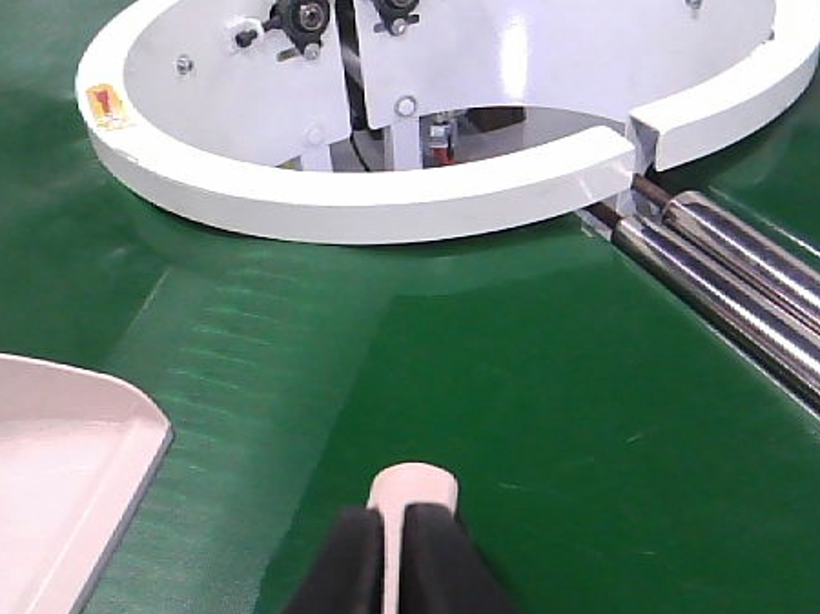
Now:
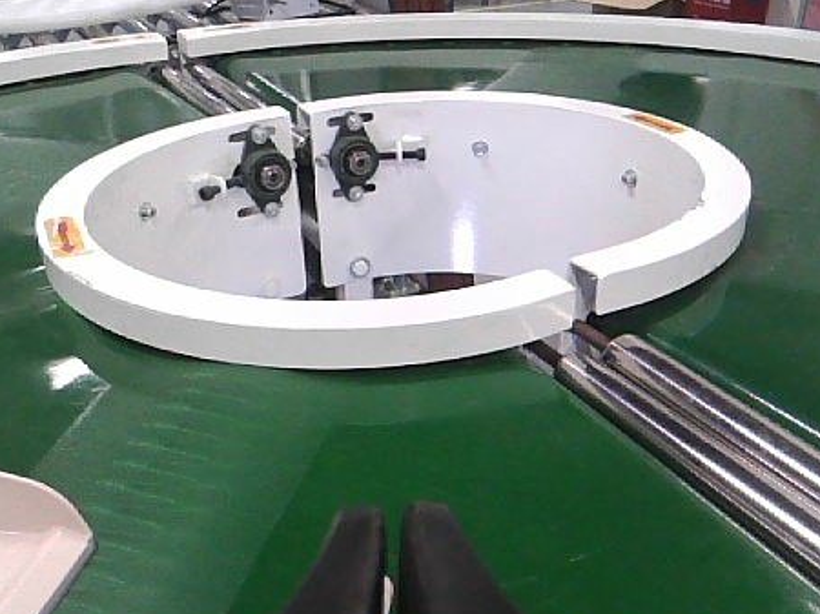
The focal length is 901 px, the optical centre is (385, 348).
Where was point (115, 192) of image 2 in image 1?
[152, 48]
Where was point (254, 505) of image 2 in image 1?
[319, 390]
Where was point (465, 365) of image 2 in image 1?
[521, 232]
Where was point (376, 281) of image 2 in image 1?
[422, 119]
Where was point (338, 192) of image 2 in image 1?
[379, 26]
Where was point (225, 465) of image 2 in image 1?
[288, 349]
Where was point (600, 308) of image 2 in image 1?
[660, 164]
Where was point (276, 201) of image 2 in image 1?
[315, 41]
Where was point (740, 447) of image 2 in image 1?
[803, 312]
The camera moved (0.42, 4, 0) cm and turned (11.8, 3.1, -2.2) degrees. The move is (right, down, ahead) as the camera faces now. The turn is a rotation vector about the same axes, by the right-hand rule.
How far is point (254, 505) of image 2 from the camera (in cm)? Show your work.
In image 1: (319, 390)
Lens distortion: small
With the camera's turn undone = (319, 390) rotated by (-11.8, -3.1, 2.2) degrees = (261, 578)
Parallax in y = 578 − 505 = 73 px
Pixels from centre = 578 − 348 = 230 px
Depth = (focal length × move down − pixels from centre × move ahead) ÷ parallax = (901 × 4 − 230 × 0) ÷ 73 = (3604 − 0) ÷ 73 = 3604 ÷ 73 = 49.4 cm
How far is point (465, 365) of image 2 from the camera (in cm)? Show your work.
In image 1: (521, 232)
Lens distortion: small
With the camera's turn undone = (521, 232) rotated by (-11.8, -3.1, 2.2) degrees = (472, 423)
Parallax in y = 423 − 365 = 58 px
Pixels from centre = 423 − 348 = 75 px
Depth = (focal length × move down − pixels from centre × move ahead) ÷ parallax = (901 × 4 − 75 × 0) ÷ 58 = (3604 − 0) ÷ 58 = 3604 ÷ 58 = 62.1 cm
